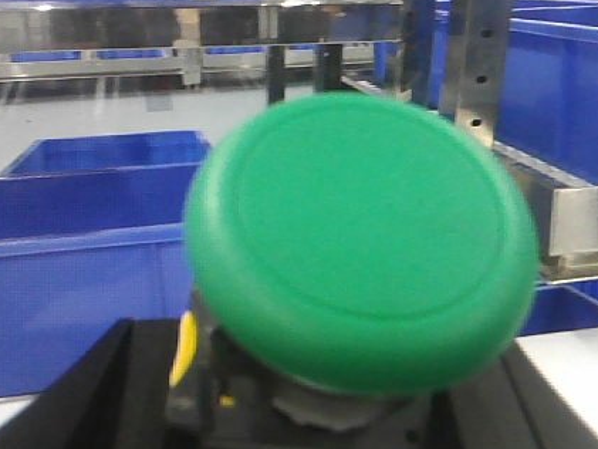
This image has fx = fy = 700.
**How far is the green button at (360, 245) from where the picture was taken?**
Estimated at 76 mm.

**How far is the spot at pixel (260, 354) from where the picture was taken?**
Estimated at 77 mm.

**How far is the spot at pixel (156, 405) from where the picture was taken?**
Estimated at 96 mm.

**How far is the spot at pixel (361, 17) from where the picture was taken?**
Estimated at 660 mm.

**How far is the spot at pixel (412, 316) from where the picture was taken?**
Estimated at 74 mm.

